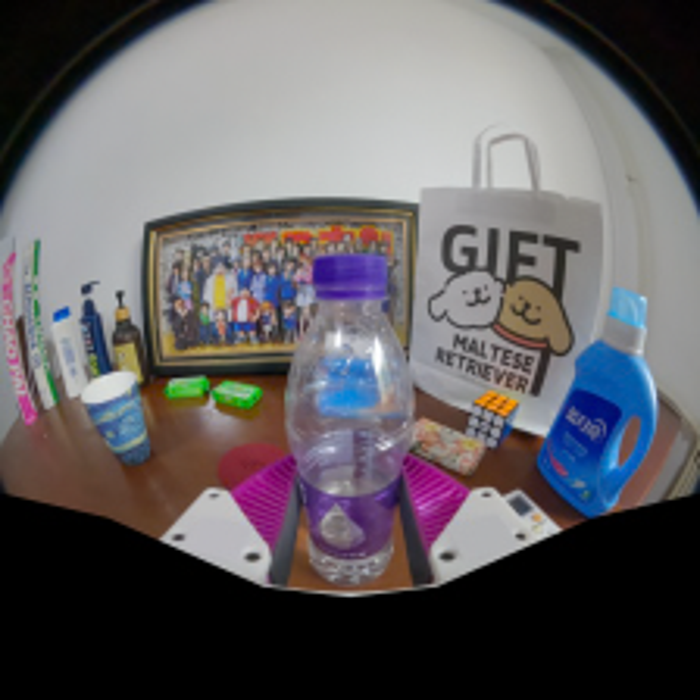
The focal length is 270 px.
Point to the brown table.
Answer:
[95, 485]

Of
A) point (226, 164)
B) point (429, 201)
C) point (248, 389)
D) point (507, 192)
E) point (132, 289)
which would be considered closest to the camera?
point (507, 192)

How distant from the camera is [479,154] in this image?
0.290m

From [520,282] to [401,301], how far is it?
0.277 meters

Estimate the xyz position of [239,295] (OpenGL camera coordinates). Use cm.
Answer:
(-22.1, 10.4, -49.7)

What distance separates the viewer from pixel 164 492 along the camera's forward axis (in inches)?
8.78

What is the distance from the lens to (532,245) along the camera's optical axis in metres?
0.278

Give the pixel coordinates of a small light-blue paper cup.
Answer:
(117, 414)

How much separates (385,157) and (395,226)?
19.0cm

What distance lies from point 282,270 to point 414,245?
270mm

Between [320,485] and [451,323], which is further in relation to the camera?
[451,323]

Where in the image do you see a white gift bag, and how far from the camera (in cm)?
(514, 298), 31.7 cm

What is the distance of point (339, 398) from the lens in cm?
9.4

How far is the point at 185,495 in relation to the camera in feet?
0.751

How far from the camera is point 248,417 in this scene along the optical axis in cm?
39.0

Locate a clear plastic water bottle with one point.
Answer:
[348,423]

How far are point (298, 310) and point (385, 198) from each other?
32.5 cm

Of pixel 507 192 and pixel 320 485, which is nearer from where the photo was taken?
pixel 320 485

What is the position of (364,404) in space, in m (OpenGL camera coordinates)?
(0.004, -0.020, -0.094)

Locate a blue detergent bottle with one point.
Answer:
(598, 407)

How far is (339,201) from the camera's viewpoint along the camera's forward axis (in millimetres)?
475

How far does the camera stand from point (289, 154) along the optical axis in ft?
1.585
